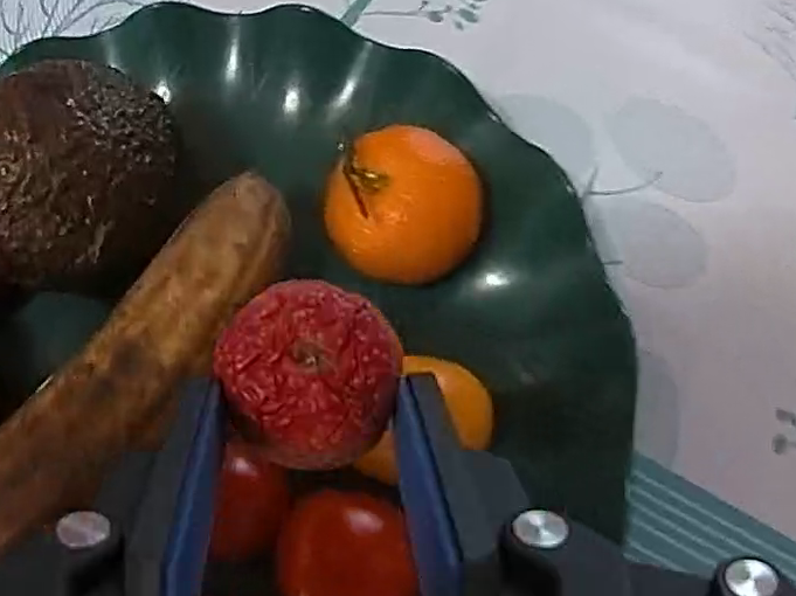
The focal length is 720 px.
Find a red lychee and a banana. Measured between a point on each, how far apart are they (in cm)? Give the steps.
Red lychee: at (307, 375), depth ≈ 11.1 cm
Banana: at (96, 397), depth ≈ 14.9 cm
Offset across the image ≈ 4.9 cm
Depth offset = 14.9 - 11.1 = 3.8 cm
Straight-line distance = √(offset across the image² + depth offset²) = √(4.9² + 3.8²) = 6.2 cm
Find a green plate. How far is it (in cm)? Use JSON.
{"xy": [552, 338], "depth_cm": 16.6}
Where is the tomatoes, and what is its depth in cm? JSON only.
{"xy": [346, 566], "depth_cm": 13.6}
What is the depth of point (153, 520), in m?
0.081
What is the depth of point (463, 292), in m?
0.183
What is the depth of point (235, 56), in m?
0.218
